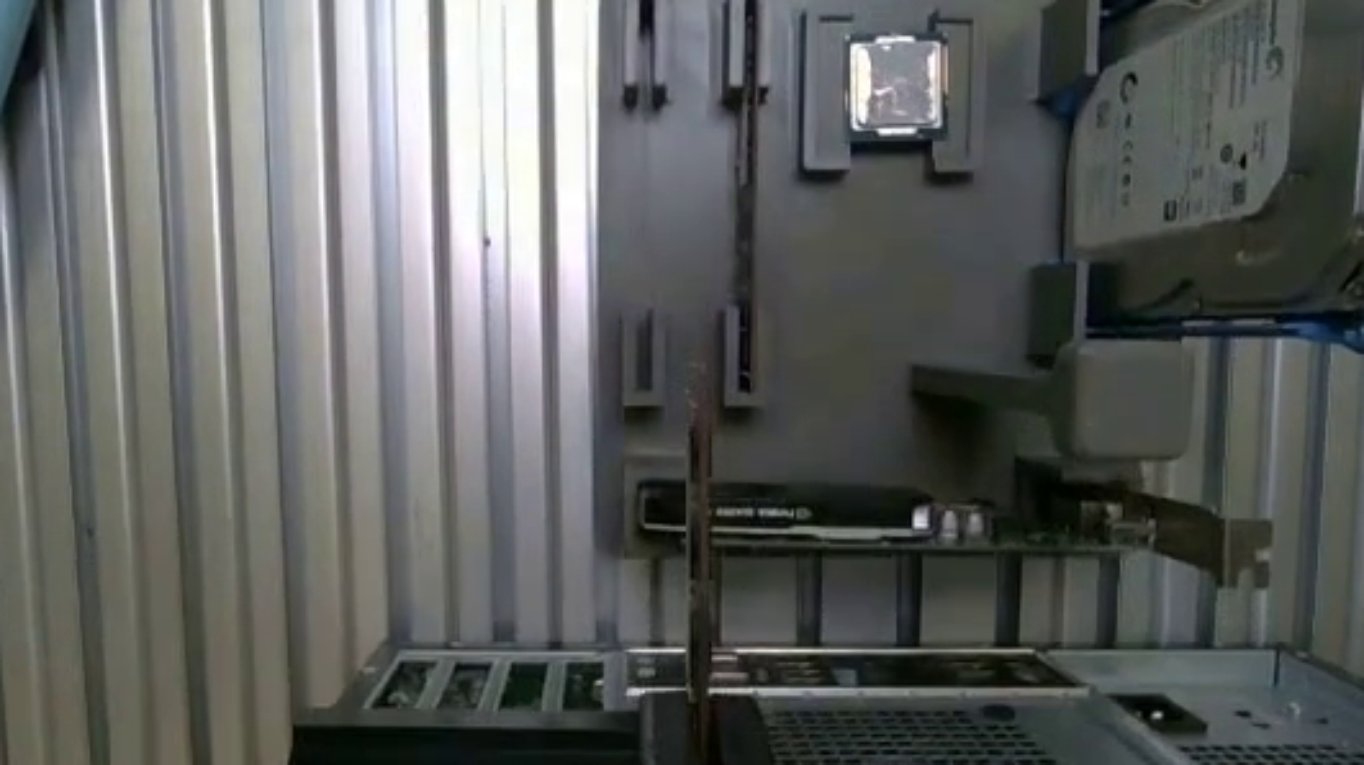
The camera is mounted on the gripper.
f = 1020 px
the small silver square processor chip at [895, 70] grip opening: 1.3 inches
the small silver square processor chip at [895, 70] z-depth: 13.9 inches
